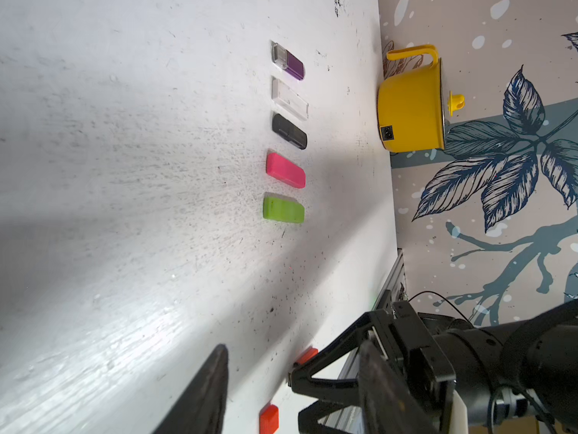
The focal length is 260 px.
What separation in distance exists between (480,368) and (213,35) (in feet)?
0.956

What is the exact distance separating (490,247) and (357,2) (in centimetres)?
58.9

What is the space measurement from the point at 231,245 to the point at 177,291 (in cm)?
4.8

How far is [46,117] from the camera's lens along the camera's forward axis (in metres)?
0.106

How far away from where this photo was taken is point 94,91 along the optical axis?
120 mm

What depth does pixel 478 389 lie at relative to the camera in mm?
181

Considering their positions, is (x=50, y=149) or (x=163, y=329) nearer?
(x=50, y=149)

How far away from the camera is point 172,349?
6.01 inches

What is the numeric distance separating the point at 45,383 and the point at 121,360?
2.8cm

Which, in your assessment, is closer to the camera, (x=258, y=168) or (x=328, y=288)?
(x=258, y=168)

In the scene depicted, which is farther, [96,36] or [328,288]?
[328,288]

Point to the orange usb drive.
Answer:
(307, 354)

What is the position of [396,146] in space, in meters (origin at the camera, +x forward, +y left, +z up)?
(0.569, -0.242, 0.148)

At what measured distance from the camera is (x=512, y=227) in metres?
0.585

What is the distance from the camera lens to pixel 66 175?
112mm

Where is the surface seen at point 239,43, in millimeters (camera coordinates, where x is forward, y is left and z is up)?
(201, 39, 129)

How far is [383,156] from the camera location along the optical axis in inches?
23.15

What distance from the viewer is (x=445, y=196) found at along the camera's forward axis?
650 millimetres
